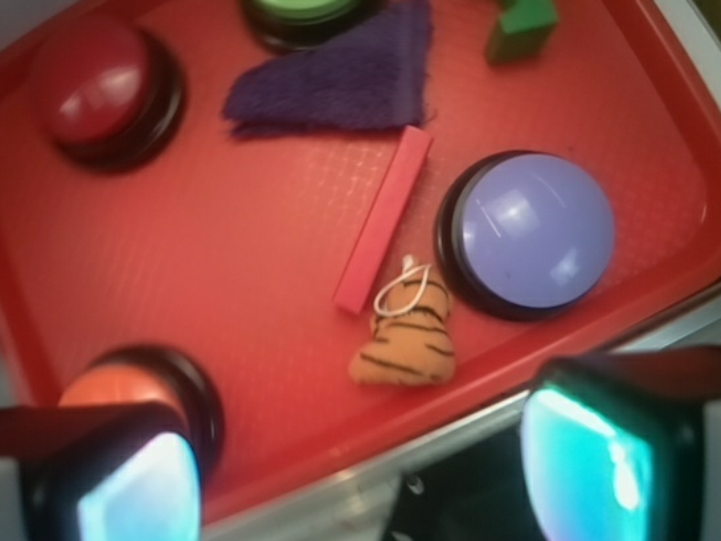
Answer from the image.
Operator: Please determine how far apart the cloth at <339, 80> and the tray at <266, 306> are.
Robot: 4.8 in
Operator: Which one's nearer, the cloth at <339, 80> or the purple button at <528, 230>?
Robot: the purple button
Operator: I'd like to know the distance between the red button at <102, 86> and pixel <404, 353>.
Robot: 7.9 in
Operator: Could you estimate how far the red button at <102, 86> is from the camera?
Robot: 8.5 in
Operator: Give me the depth of the block at <382, 220>.
Robot: 8.2 in
Operator: What's the distance between the purple button at <528, 230> and the block at <382, 220>?
Robot: 2.6 in
